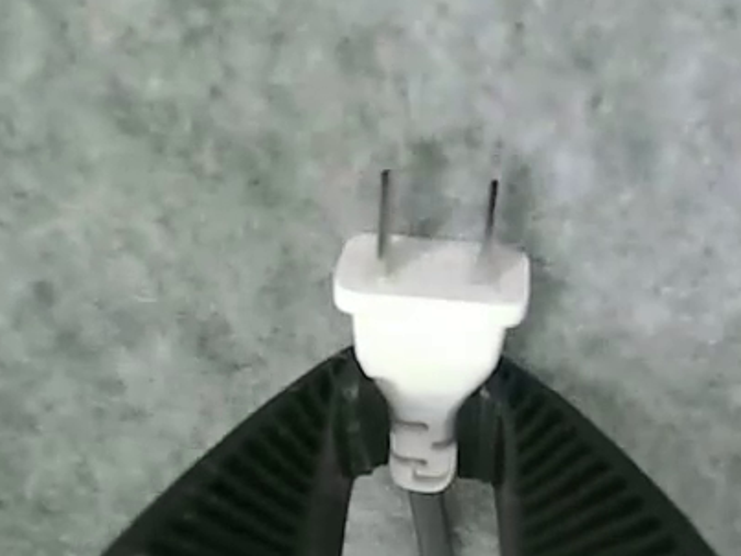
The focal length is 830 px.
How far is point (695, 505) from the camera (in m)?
0.14
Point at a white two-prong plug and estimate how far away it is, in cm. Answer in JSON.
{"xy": [434, 306], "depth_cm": 11.0}
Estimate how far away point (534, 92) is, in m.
0.11
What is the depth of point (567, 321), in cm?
12.8
